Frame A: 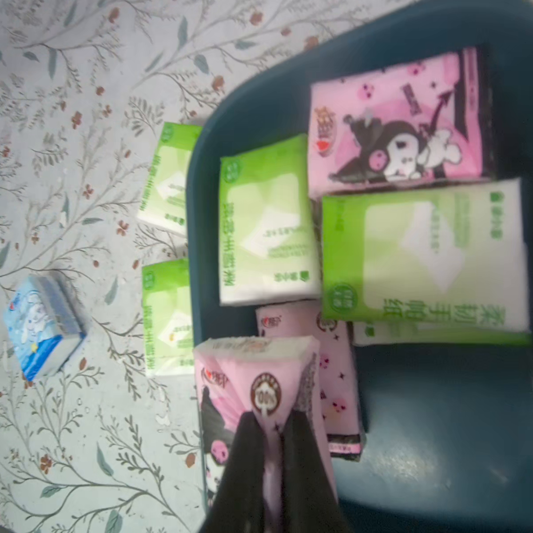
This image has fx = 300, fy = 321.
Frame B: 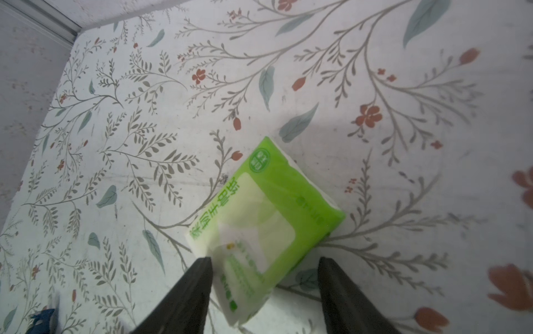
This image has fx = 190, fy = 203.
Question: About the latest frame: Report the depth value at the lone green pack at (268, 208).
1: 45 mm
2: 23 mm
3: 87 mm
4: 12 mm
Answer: 3

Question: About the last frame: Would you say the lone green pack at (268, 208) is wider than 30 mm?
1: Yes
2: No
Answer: 1

